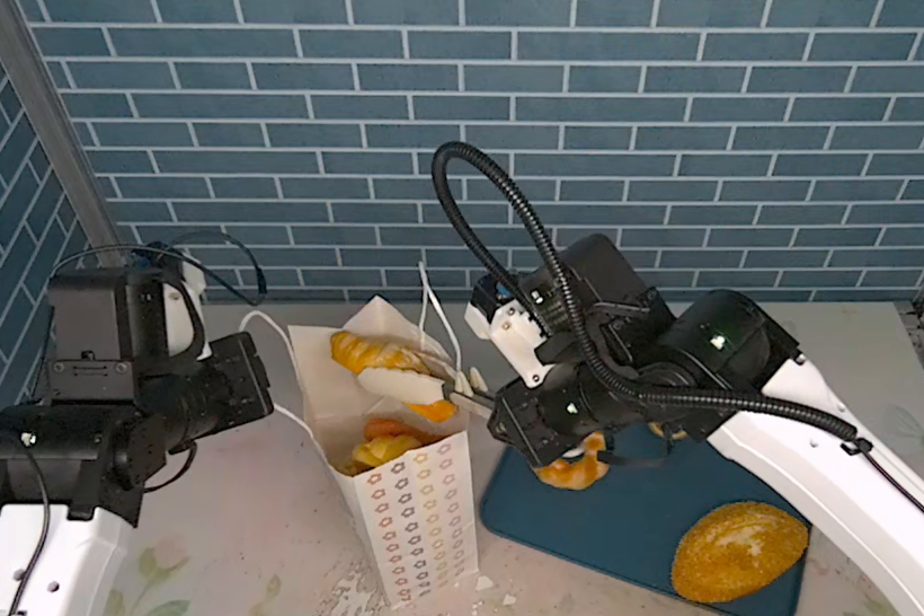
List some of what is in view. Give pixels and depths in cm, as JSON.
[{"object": "large sesame bread loaf", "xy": [733, 551], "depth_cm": 92.1}]
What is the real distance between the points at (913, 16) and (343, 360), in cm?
75.1
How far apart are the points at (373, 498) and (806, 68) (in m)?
0.71
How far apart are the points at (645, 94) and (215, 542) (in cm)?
75.0
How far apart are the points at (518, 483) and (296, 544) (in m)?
0.28
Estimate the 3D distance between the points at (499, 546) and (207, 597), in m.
0.34
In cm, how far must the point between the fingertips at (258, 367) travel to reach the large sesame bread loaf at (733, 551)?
54.6
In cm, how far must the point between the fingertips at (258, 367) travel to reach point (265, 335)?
4.7
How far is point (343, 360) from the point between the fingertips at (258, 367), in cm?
10.5
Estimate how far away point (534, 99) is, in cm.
102.4
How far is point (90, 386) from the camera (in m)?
0.50
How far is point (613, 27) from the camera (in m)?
0.96
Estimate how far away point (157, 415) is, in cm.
50.7
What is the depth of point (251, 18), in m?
0.95
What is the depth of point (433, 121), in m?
1.05
